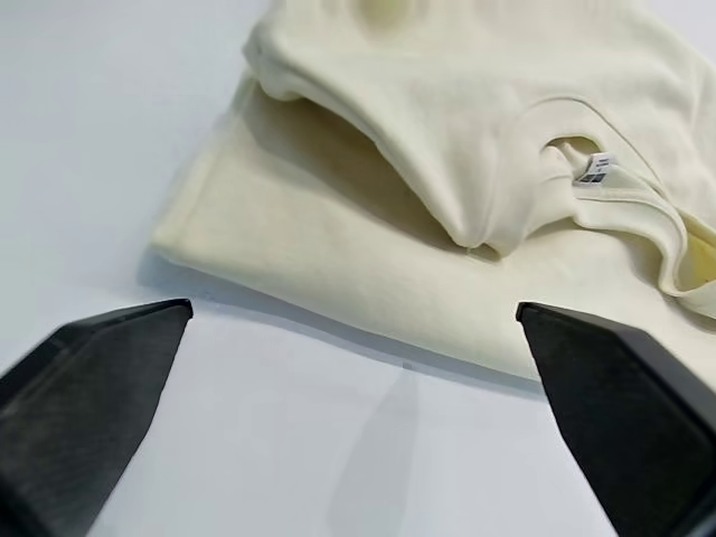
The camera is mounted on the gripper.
[request] what is distance of the T-shirt at [470, 190] to the camera
Tell me briefly.
[reply] From where the picture was taken, the T-shirt at [470, 190] is about 11.8 centimeters away.
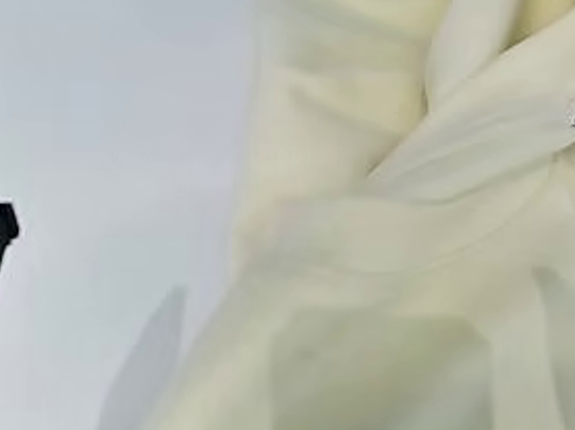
[request] what is distance of the point at [495, 117] to the camera
Tell me briefly.
[reply] From where the picture was taken, the point at [495, 117] is about 15.5 centimeters away.
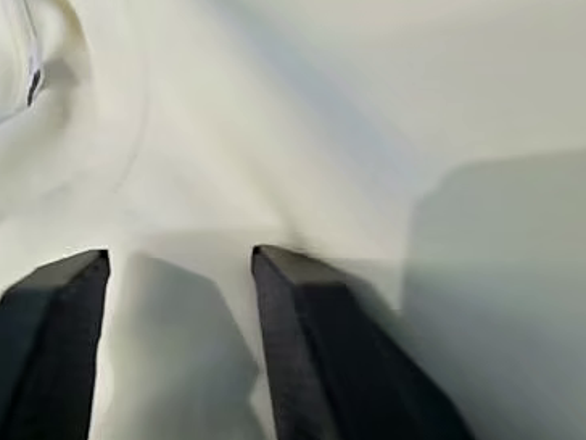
[request] what is distance of the collar at [16, 24] to the camera
Tell me briefly.
[reply] From where the picture was taken, the collar at [16, 24] is about 15.7 centimeters away.
